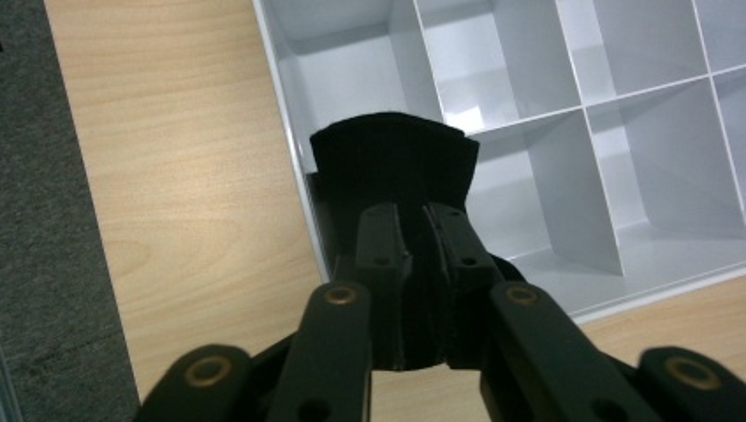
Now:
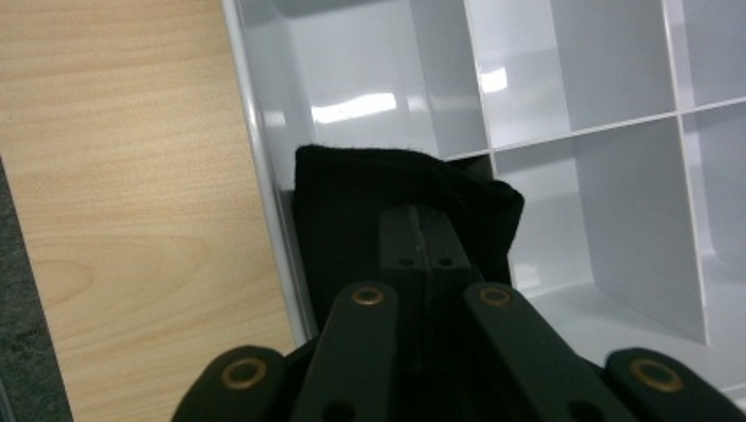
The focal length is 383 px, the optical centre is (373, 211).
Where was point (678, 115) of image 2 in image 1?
[583, 108]
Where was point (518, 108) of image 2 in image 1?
[479, 112]
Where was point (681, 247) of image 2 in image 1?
[598, 204]
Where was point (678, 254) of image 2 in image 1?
[596, 210]
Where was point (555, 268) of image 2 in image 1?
[517, 238]
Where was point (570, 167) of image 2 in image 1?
[524, 157]
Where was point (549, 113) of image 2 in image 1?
[505, 115]
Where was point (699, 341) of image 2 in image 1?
[618, 274]
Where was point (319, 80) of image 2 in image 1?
[323, 96]
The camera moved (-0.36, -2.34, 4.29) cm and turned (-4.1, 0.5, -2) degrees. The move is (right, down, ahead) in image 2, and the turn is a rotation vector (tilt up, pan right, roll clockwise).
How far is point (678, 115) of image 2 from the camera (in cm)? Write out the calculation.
Match in image 1: (583, 108)
Lens distortion: small
Corrected for the turn = (583, 108) rotated by (4.1, -0.5, 2) degrees = (587, 86)
Parallax in x = 587 - 678 = -91 px
Pixels from centre = 587 - 373 = 214 px
Depth = (focal length × move right - pixels from centre × move ahead) / parallax = (383 × (-0.36) - 214 × 4.29) / (-91) = (-137.88 - 918.06) / (-91) = -1055.94 / (-91) = 11.6 cm
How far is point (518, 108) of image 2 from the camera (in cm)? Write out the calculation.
Match in image 1: (479, 112)
Lens distortion: small
Corrected for the turn = (479, 112) rotated by (4.1, -0.5, 2) degrees = (482, 86)
Parallax in x = 482 - 518 = -36 px
Pixels from centre = 482 - 373 = 109 px
Depth = (focal length × move right - pixels from centre × move ahead) / parallax = (383 × (-0.36) - 109 × 4.29) / (-36) = (-137.88 - 467.61) / (-36) = -605.49 / (-36) = 16.8 cm
